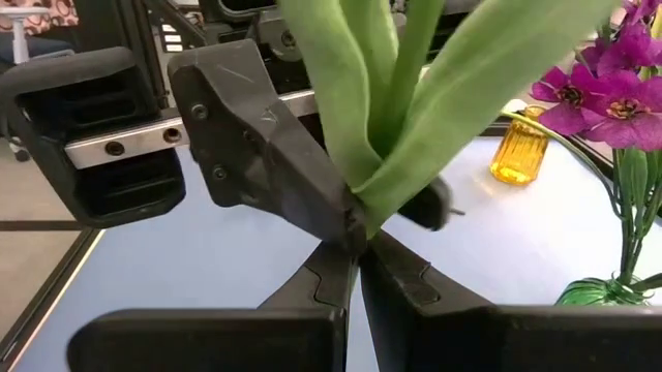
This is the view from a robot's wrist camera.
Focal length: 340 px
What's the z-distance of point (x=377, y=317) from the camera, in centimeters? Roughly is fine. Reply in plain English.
The distance between the camera and point (x=377, y=317) comes out to 8 cm.
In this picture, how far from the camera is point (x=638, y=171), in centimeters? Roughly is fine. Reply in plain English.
The estimated depth of point (x=638, y=171) from the camera is 20 cm.
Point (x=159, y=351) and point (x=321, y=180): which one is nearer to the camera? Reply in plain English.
Comparing point (x=159, y=351) and point (x=321, y=180), the smaller distance from the camera belongs to point (x=159, y=351).
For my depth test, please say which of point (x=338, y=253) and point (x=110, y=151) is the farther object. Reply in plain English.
Of the pair point (x=338, y=253) and point (x=110, y=151), the one farther out is point (x=110, y=151).
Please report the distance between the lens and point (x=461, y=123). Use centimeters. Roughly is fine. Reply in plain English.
Along the camera's viewing axis, point (x=461, y=123) is 8 cm out.
